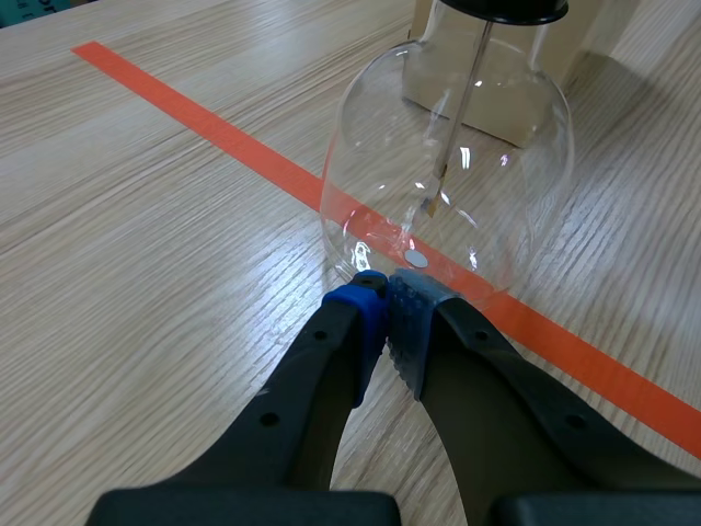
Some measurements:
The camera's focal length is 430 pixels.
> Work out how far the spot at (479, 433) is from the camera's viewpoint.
The z-distance from the camera to the spot at (479, 433) is 3.8 inches.
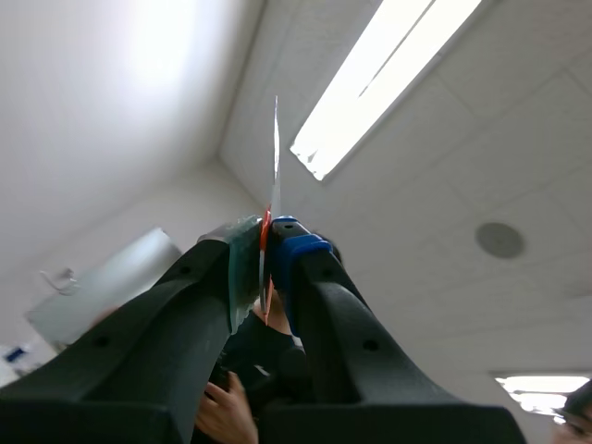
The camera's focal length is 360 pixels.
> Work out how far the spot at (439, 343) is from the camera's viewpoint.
The z-distance from the camera to the spot at (439, 343) is 84.5 inches.
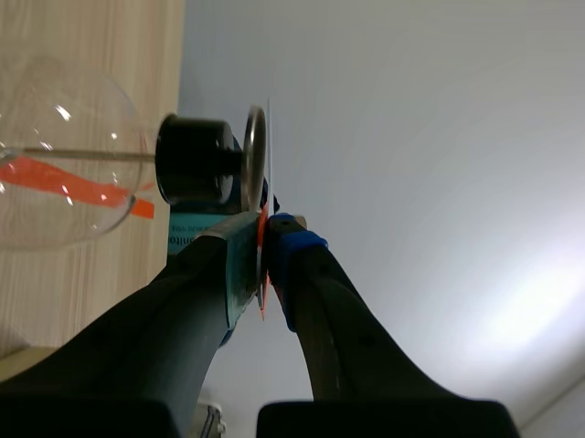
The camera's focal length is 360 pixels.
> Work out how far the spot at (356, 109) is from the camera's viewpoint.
The z-distance from the camera to the spot at (356, 109) is 37.8 inches.
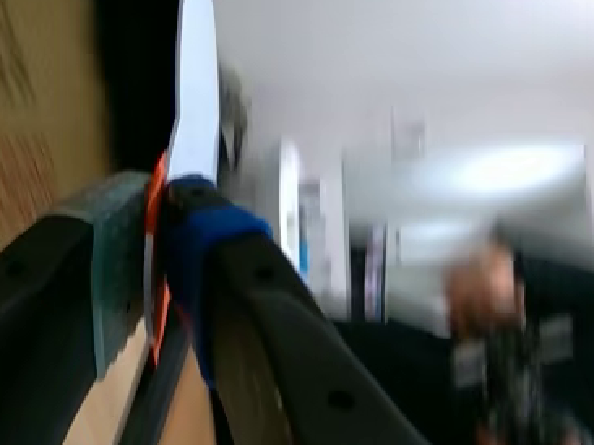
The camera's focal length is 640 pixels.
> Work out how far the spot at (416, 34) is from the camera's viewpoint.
The z-distance from the camera to the spot at (416, 34) is 80.6 inches.
